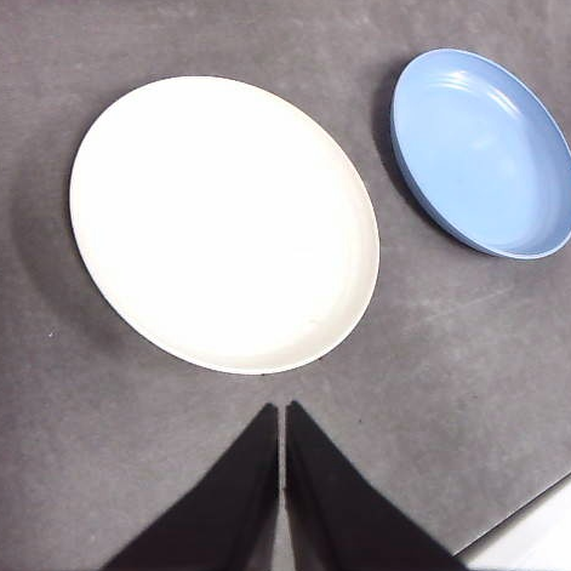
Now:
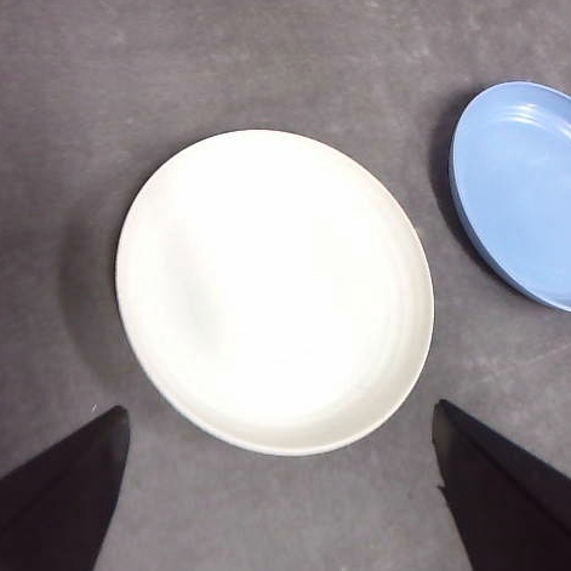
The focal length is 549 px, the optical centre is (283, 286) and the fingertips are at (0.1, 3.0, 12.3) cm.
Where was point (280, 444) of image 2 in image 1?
[241, 366]
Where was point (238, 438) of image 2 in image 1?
[197, 358]
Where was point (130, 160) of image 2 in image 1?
[80, 103]
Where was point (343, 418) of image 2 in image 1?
[298, 346]
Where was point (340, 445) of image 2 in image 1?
[294, 367]
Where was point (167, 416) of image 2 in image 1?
[126, 343]
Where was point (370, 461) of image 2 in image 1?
[323, 390]
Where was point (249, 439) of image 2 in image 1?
[210, 361]
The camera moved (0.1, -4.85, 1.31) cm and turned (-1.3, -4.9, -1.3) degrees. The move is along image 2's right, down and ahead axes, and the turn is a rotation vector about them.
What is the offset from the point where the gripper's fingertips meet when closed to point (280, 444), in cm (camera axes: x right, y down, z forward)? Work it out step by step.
In image 1: (241, 366)
Lens distortion: small
With the camera's turn undone = (241, 366) rotated by (1.3, 4.9, 1.3) degrees = (286, 353)
Shift in y = 353 - 444 = -91 px
Pixels from centre = 353 - 286 = 67 px
Depth = (focal length · move down - pixels from centre · move ahead) / shift = (549 · (-4.85) - 67 · 1.31) / (-91) = (-2662.65 - 87.77) / (-91) = -2750.42 / (-91) = 30.2 cm
Right of the camera = (x - centre x) · depth / focal length = (280 - 283) · 30.2 / 549 = -0.2 cm
Down from the camera = (y - centre y) · depth / focal length = (444 - 286) · 30.2 / 549 = 8.7 cm
Offset = (right, down, depth) - fingertips = (-0.2, 8.7, 30.2) - (0.1, 3.0, 12.3) = (-0.3, 5.7, 17.9) cm
Between the fingers? no
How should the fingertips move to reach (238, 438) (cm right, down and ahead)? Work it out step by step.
In image 1: (197, 358)
Lens distortion: small
With the camera's turn undone = (197, 358) rotated by (1.3, 4.9, 1.3) degrees = (243, 343)
Shift in y = 343 - 438 = -95 px
Pixels from centre = 343 - 286 = 57 px
Depth = (focal length · move down - pixels from centre · move ahead) / shift = (549 · (-4.85) - 57 · 1.31) / (-95) = (-2662.65 - 74.67) / (-95) = -2737.32 / (-95) = 28.8 cm
Right of the camera = (x - centre x) · depth / focal length = (238 - 283) · 28.8 / 549 = -2.4 cm
Down from the camera = (y - centre y) · depth / focal length = (438 - 286) · 28.8 / 549 = 8.0 cm
Offset = (right, down, depth) - fingertips = (-2.4, 8.0, 28.8) - (0.1, 3.0, 12.3) = (-2.5, 5.0, 16.5) cm
Between the fingers? no
